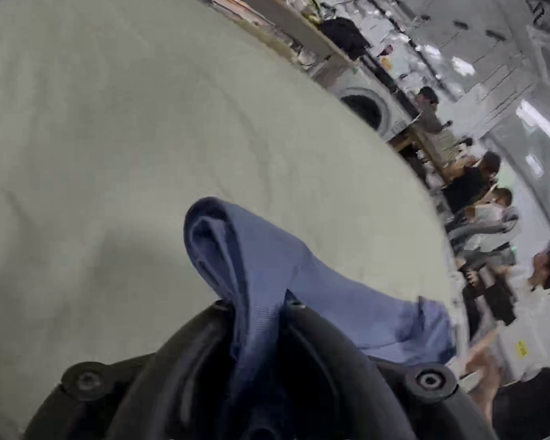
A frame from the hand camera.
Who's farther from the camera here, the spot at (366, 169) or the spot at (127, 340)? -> the spot at (366, 169)
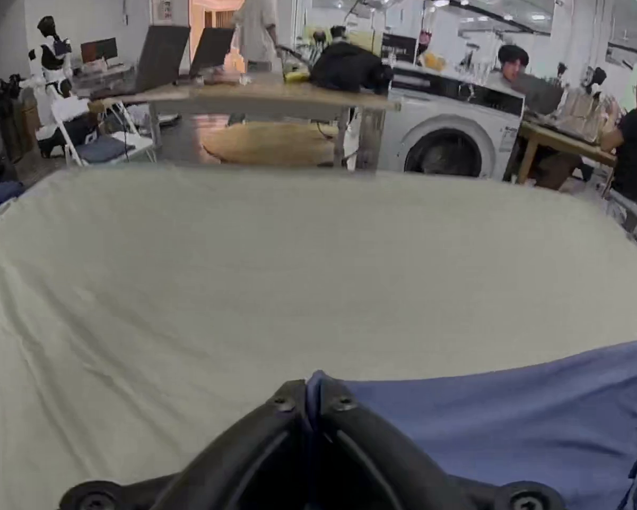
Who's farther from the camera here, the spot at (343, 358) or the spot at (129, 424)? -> the spot at (343, 358)
